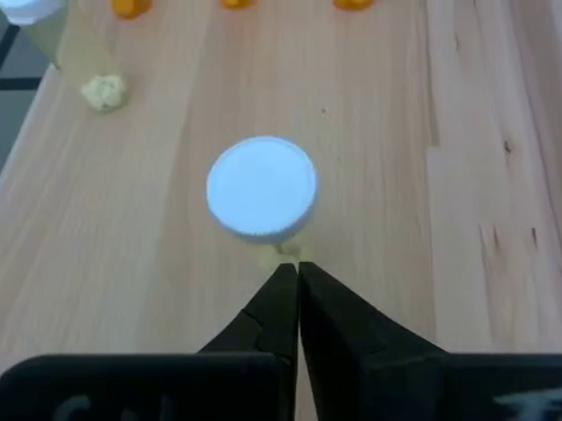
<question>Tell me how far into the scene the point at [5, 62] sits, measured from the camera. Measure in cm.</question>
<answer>168.9</answer>
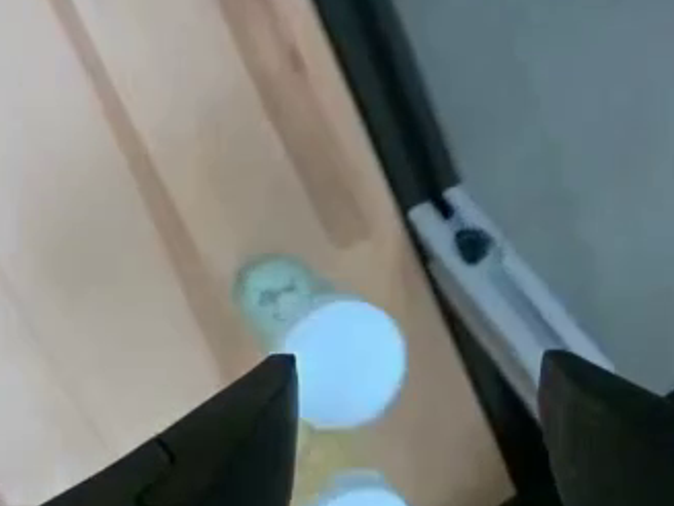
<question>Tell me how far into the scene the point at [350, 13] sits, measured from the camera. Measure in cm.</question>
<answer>17.7</answer>
